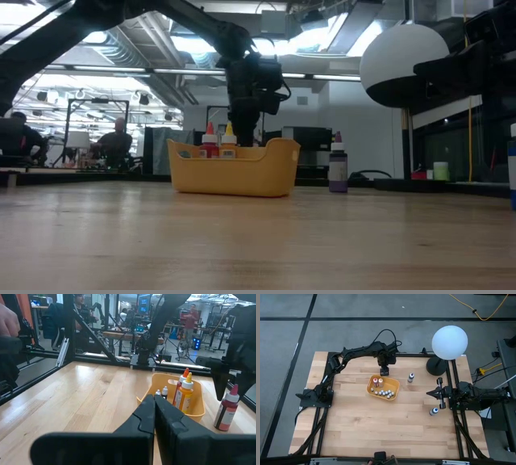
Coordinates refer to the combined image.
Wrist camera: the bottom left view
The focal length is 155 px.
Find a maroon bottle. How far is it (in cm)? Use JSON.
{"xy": [227, 409], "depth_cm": 36.0}
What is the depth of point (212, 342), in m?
3.933
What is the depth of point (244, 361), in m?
0.317
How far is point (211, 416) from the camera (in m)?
0.434
